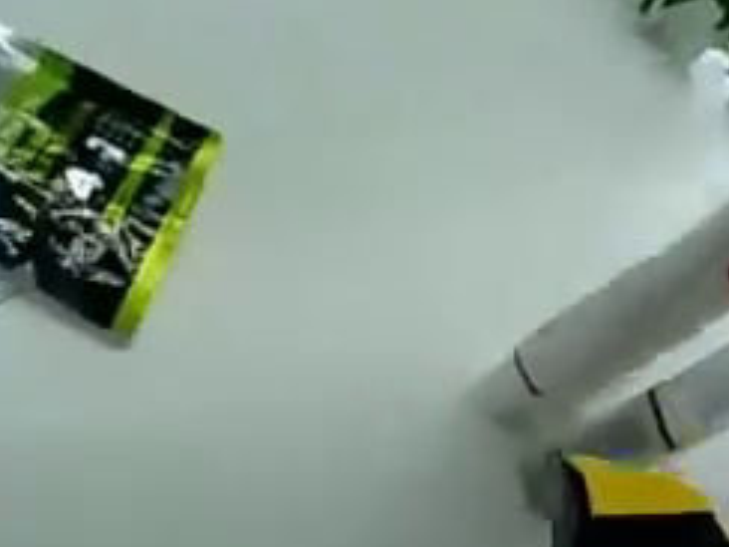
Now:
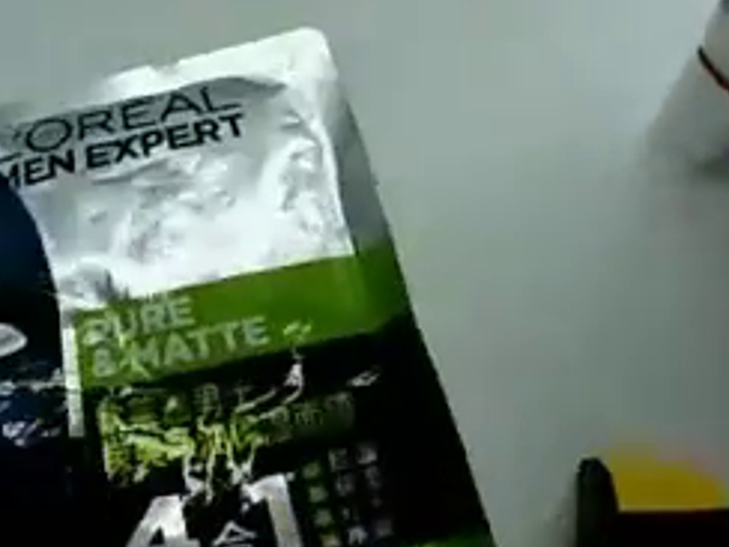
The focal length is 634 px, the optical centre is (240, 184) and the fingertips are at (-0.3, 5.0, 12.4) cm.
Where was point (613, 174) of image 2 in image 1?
[431, 407]
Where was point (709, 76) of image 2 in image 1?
[516, 367]
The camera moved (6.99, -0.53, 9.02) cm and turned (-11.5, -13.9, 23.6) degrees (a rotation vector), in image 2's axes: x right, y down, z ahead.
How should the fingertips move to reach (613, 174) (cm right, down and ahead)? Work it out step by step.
Same point in image 1: (431, 407)
Lens distortion: too large to triangulate
Depth by eye ≈ 14.3 cm
Right of the camera ≈ 9.6 cm
Down from the camera ≈ -0.3 cm
Offset = (right, down, depth) − fingertips = (9.6, -0.3, 14.3) − (-0.3, 5.0, 12.4) = (9.9, -5.3, 1.9) cm
Would the fingertips close on that exact spot? no
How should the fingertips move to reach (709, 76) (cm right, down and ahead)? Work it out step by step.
Same point in image 1: (516, 367)
Lens distortion: too large to triangulate
Depth by eye ≈ 13.0 cm
Right of the camera ≈ 12.2 cm
Down from the camera ≈ -2.8 cm
Offset = (right, down, depth) − fingertips = (12.2, -2.8, 13.0) − (-0.3, 5.0, 12.4) = (12.5, -7.8, 0.6) cm
Would the fingertips close on that exact spot? no
